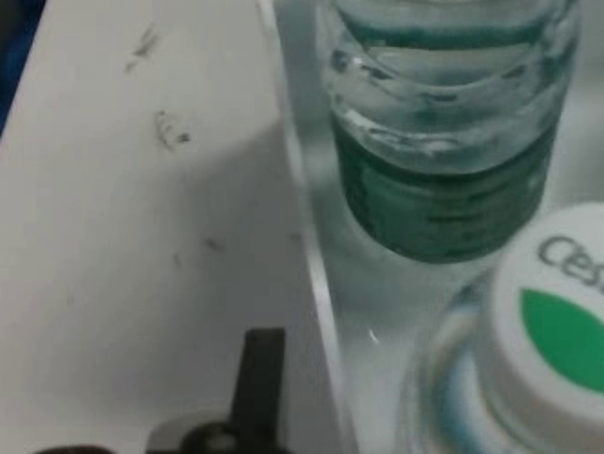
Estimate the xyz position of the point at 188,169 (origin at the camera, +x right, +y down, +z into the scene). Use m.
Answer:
(-0.039, -0.020, 0.374)

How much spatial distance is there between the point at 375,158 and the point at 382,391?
10.1 centimetres

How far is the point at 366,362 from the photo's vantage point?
0.34 m

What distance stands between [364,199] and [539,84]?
0.07m

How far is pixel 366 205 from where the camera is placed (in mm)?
294

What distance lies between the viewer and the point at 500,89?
0.757 ft

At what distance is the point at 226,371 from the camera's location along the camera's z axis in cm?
34.6

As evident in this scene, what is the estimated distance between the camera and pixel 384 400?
33.5 cm

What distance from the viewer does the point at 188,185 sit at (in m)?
0.37

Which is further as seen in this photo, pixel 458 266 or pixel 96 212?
pixel 96 212

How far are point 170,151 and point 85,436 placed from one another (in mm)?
99

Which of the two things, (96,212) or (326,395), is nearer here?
(326,395)

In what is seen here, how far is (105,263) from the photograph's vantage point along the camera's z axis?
0.36m

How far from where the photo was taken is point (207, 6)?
0.40 m

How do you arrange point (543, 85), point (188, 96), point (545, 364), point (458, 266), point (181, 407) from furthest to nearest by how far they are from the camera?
point (188, 96)
point (181, 407)
point (458, 266)
point (543, 85)
point (545, 364)

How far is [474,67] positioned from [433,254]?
9.1cm

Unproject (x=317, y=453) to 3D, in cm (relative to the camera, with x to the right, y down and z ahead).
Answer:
(0.5, 6.8, 33.3)

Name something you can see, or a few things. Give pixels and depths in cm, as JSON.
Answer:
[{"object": "cap", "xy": [601, 321], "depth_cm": 14.5}]
